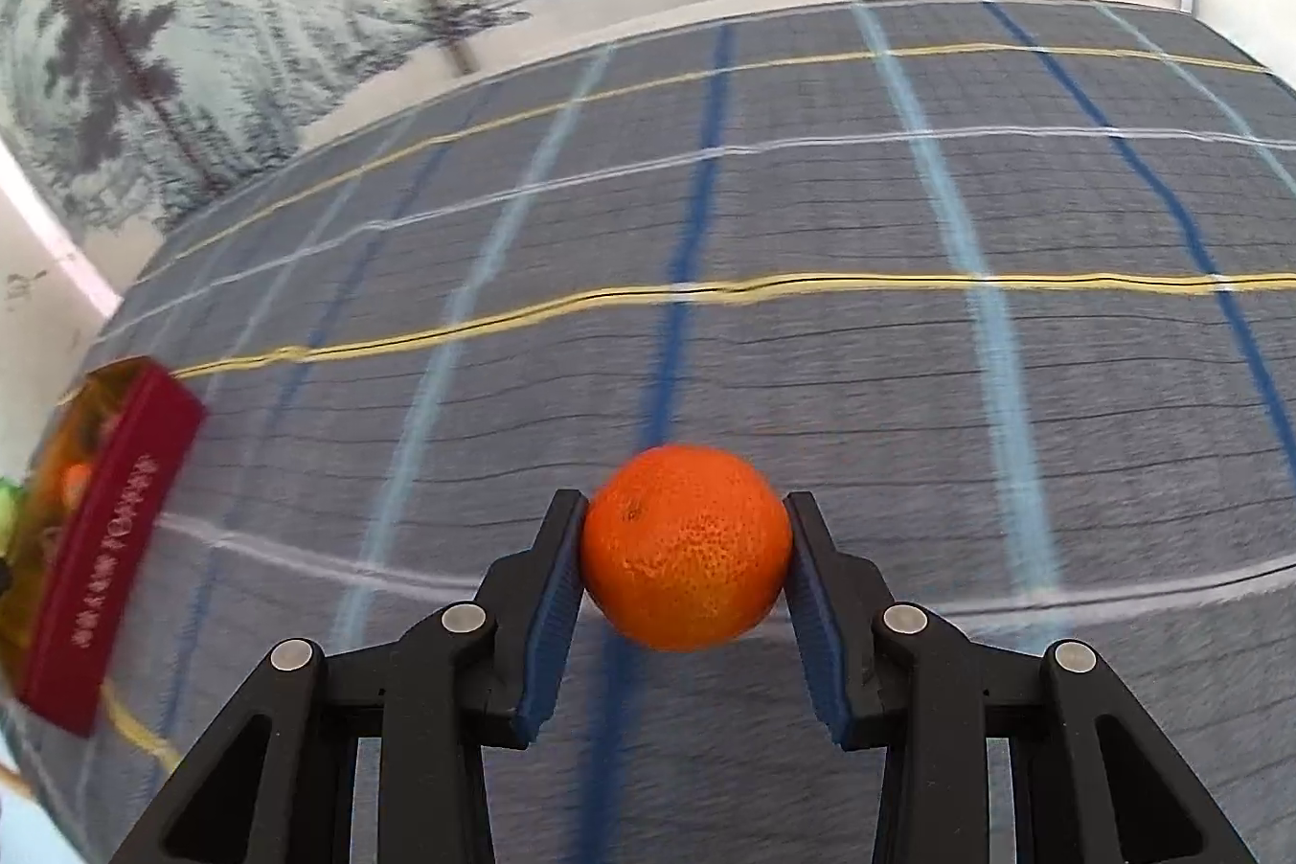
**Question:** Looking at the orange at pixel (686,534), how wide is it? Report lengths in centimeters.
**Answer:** About 3.7 centimeters.

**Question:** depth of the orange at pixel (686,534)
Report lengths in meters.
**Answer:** About 0.094 meters.

